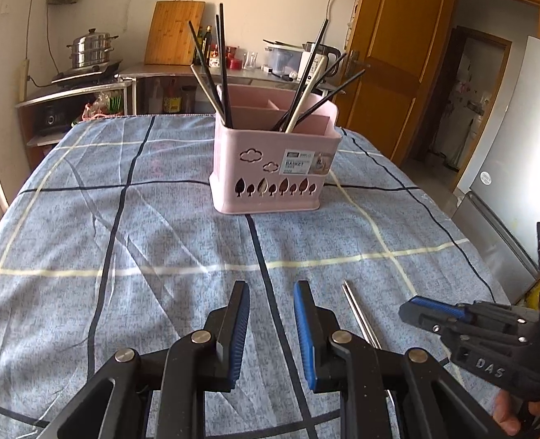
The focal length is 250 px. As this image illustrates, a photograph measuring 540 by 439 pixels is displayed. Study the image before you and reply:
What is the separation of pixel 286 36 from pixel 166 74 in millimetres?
877

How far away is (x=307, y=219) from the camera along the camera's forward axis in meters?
0.329

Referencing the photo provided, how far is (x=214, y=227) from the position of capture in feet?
0.929

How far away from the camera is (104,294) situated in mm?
192

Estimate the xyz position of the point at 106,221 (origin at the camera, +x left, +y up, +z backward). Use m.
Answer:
(0.195, -0.002, -0.257)

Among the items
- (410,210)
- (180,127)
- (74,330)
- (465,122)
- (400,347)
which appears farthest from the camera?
(465,122)

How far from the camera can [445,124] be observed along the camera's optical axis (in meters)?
2.717

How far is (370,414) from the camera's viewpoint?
45 mm

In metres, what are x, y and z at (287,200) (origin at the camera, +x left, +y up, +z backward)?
(-0.023, 0.024, -0.335)

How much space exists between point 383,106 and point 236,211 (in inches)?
63.52

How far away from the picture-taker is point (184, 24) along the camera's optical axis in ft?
3.670

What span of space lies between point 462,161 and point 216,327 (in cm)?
433.1

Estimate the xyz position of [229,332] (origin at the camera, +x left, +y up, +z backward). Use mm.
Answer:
(15, -40, -84)

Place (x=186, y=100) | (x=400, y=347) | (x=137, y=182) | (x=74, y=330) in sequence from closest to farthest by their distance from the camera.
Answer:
1. (x=74, y=330)
2. (x=400, y=347)
3. (x=137, y=182)
4. (x=186, y=100)

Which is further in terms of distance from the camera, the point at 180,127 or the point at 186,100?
the point at 186,100

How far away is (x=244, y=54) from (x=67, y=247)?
154.6cm

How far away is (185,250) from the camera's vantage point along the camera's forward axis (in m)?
0.252

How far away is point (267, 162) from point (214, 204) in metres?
0.090

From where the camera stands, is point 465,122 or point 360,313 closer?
point 360,313

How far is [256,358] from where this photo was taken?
0.182 metres

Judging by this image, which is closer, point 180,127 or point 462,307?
point 462,307

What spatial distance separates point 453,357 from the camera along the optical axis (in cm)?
11.4

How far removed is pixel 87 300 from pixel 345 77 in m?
1.574
